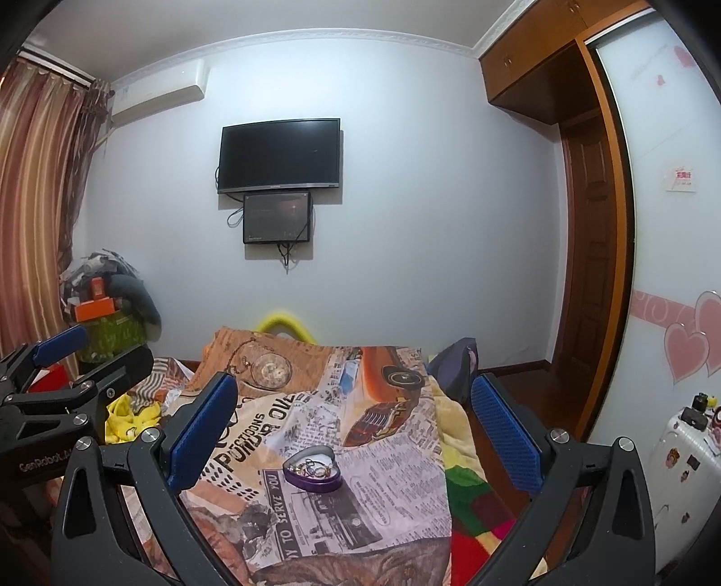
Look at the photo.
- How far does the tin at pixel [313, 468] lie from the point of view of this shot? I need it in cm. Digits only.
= 42.0
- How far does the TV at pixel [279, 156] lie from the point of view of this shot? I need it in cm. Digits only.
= 141.7
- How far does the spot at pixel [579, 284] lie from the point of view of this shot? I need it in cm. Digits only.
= 149.9
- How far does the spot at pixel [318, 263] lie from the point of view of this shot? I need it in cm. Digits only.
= 162.3
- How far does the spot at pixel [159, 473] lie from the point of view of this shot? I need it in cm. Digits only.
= 5.2
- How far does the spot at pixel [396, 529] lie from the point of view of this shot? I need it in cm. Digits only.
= 28.5
